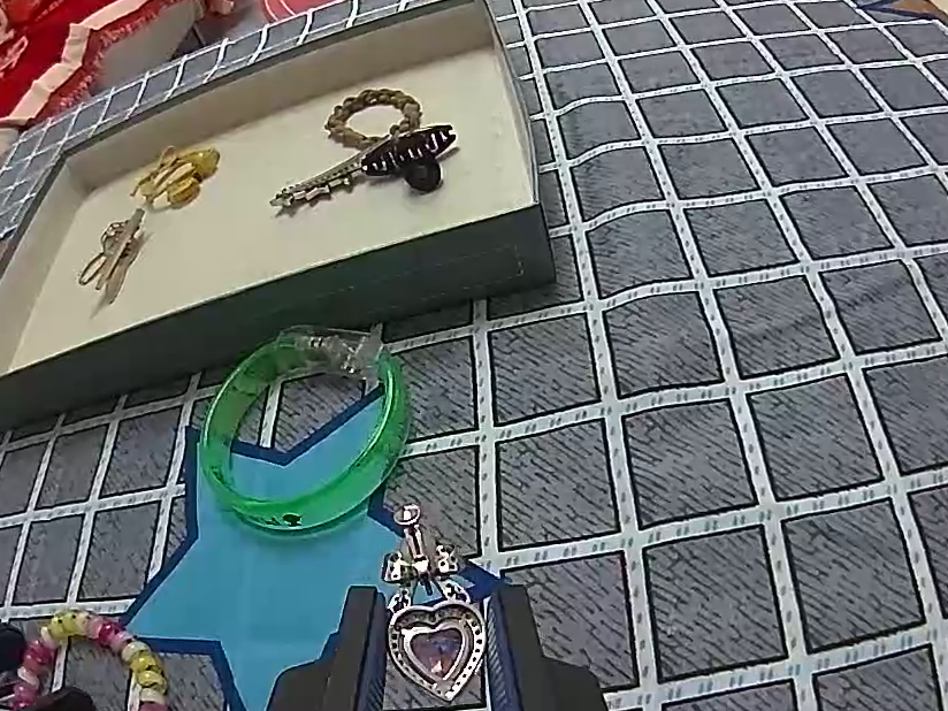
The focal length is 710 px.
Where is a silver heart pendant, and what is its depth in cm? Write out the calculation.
Pixel: (440, 641)
Edges: (403, 674), (467, 595)
Apparent size = sqrt((467 - 403)**2 + (674 - 595)**2) = 102 px
Actual size ~ 2.0 cm
Depth = focal length * actual size / apparent size = 710 * 2.0 / 102 = 13.9 cm
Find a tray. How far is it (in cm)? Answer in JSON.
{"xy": [222, 272], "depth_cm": 30.7}
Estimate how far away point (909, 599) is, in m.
0.15
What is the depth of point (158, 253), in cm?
33.6
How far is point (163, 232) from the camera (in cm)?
34.4
